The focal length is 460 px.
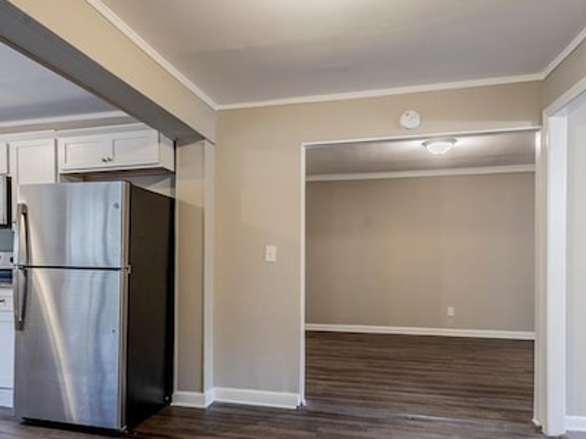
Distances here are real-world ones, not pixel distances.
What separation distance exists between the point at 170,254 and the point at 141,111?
1179 mm

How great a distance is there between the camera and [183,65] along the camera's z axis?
9.52ft

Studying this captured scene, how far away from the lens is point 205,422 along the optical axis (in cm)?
305

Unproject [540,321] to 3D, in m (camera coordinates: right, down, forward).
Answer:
(1.64, 0.69, 3.20)

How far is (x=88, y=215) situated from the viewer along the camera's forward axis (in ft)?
9.42

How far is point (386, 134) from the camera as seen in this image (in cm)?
347

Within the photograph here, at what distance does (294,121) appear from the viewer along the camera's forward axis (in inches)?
142

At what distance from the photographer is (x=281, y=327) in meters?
3.49

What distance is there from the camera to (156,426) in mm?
2935

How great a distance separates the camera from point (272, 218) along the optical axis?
11.7ft

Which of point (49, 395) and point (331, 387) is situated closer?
point (49, 395)

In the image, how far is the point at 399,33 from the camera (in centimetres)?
261

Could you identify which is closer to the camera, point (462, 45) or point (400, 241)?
point (462, 45)

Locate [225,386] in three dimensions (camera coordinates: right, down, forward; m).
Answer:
(-0.54, 1.33, 3.51)

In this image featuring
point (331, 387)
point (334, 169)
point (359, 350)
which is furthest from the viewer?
point (334, 169)

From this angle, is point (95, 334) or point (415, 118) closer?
point (95, 334)

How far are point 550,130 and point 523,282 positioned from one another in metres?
3.95

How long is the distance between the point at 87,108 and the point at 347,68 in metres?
2.09

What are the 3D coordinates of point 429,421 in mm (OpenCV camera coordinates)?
(957, 1431, 3244)

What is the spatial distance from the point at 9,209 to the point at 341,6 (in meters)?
3.04

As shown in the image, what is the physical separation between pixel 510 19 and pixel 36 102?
3228 millimetres

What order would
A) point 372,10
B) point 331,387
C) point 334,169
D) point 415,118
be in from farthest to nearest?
point 334,169, point 331,387, point 415,118, point 372,10

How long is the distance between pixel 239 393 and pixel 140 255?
1364 millimetres
